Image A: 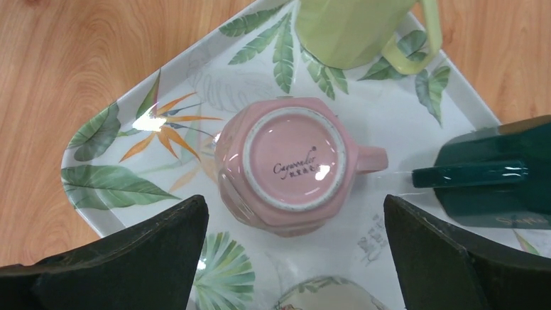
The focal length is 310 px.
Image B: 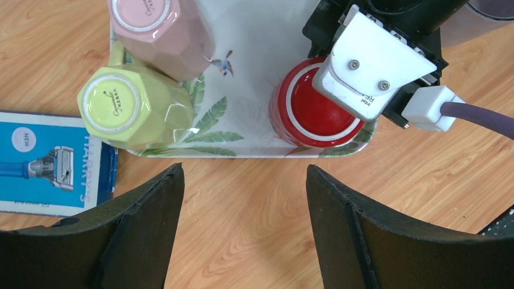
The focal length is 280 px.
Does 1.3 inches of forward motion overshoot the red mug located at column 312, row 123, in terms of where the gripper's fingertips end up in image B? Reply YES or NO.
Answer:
NO.
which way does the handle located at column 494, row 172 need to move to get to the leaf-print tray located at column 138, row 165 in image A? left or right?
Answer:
Left.
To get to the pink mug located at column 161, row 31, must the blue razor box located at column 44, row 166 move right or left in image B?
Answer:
Right.
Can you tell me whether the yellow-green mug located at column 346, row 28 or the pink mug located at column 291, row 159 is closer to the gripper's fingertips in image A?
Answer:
The pink mug.
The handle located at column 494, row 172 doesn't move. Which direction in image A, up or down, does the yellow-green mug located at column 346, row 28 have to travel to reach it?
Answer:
Down.
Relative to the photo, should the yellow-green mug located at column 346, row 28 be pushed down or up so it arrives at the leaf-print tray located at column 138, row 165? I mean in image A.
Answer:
Down.
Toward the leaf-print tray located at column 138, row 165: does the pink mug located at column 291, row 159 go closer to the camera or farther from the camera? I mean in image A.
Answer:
Farther.
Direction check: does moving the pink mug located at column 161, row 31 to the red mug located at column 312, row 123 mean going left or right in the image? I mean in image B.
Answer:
Right.
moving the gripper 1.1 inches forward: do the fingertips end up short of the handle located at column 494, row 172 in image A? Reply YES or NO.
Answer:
YES.
